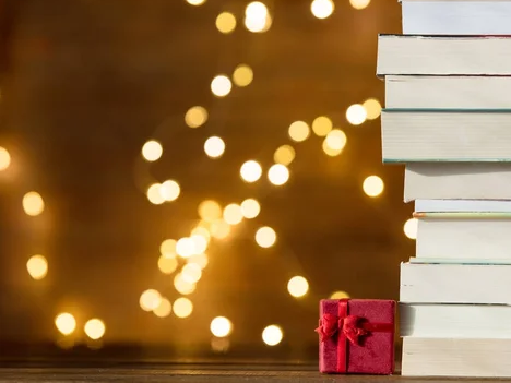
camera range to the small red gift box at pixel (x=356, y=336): 86.9 cm.
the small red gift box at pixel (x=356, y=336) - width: 5.1 cm.
